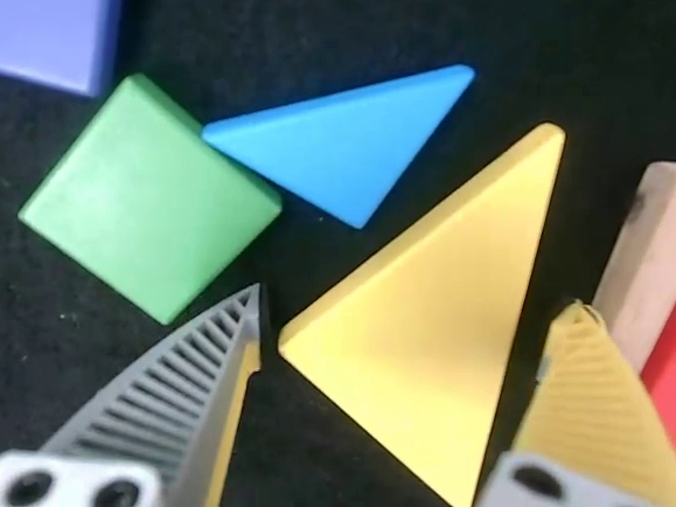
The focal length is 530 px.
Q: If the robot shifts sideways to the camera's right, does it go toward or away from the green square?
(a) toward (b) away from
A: (b) away from
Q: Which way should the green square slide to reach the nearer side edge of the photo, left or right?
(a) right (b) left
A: (b) left
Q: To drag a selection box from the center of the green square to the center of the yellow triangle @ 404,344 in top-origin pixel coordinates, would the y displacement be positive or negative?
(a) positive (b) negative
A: (a) positive
